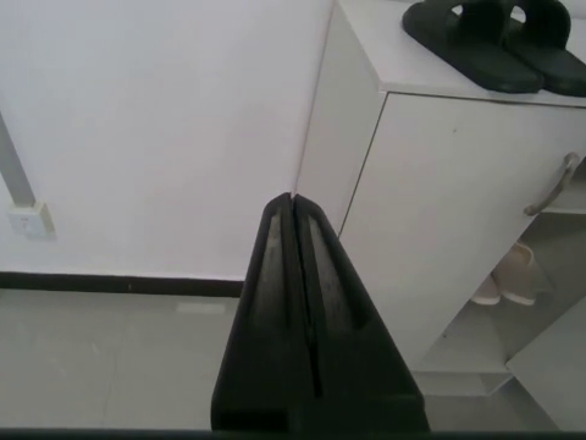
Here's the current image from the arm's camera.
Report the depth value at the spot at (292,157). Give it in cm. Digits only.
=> 83
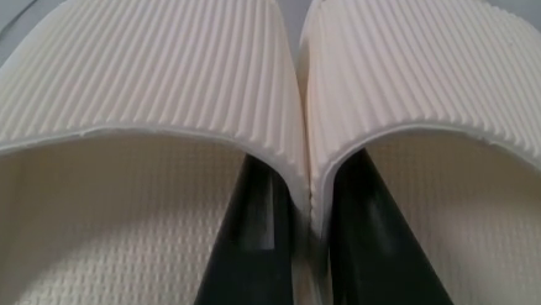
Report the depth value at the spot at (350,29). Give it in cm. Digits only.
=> 13
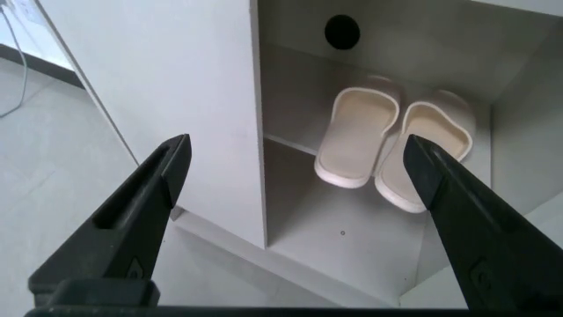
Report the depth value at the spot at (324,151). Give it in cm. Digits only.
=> 37
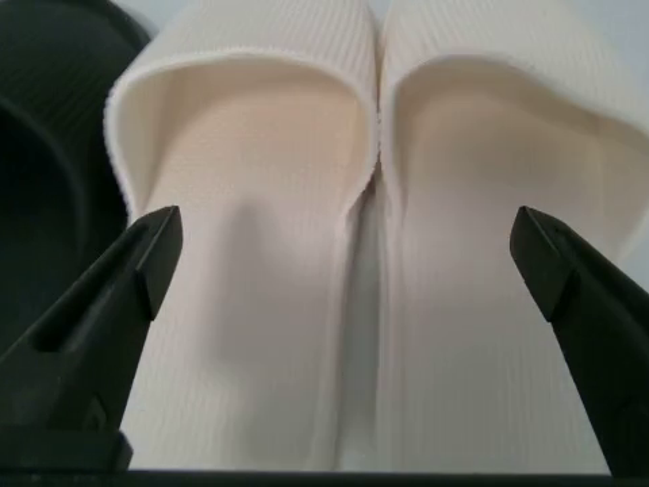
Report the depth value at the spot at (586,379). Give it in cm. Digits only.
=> 9
